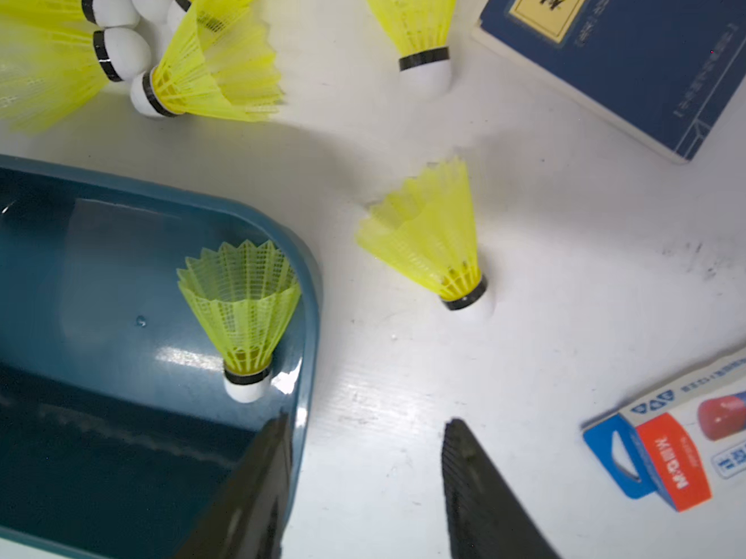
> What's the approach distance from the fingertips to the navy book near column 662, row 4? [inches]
6.2 inches
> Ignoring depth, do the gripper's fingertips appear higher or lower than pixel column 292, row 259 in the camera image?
lower
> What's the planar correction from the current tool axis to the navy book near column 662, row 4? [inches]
6.1 inches to the right, then 3.7 inches up
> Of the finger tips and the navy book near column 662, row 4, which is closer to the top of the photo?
the navy book near column 662, row 4
